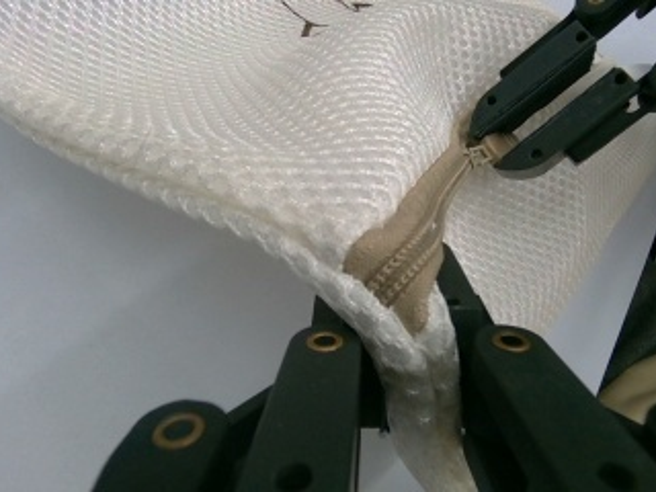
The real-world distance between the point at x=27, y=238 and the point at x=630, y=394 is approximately 27.2 cm.
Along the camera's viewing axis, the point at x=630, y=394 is 22.5 cm out.
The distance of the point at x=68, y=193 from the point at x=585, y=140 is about 14.4 cm.
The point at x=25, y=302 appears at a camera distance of 11.2 cm.
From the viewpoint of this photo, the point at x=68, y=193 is 13.1 cm away.
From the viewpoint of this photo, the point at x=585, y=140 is 11.5 cm away.
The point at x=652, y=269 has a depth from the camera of 26.5 cm.
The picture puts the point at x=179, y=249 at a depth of 13.2 cm.
